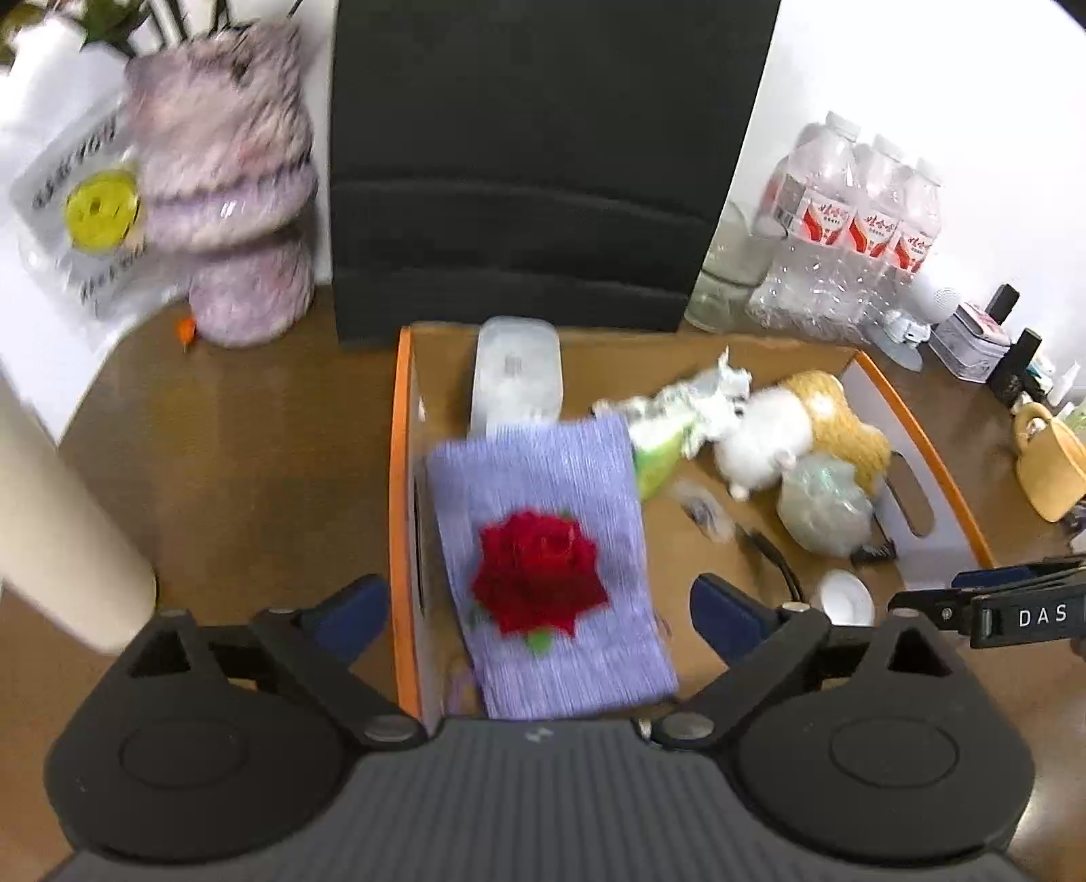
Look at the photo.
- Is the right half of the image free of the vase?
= yes
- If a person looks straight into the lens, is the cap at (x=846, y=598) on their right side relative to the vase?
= no
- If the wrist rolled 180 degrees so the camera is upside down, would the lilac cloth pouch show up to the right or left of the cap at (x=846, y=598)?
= right
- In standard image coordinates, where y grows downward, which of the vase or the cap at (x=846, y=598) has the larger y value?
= the cap
